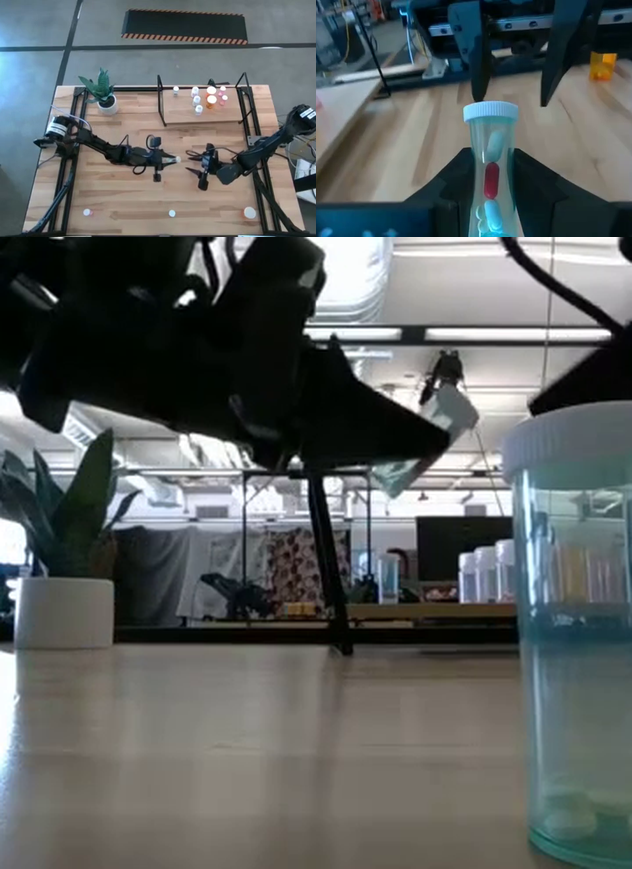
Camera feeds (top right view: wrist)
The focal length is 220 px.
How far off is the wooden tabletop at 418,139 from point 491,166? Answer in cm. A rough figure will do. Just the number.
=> 26
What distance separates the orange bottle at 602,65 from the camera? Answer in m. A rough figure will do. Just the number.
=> 0.39
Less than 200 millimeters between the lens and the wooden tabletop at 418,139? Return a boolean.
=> False
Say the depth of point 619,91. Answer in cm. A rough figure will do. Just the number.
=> 35
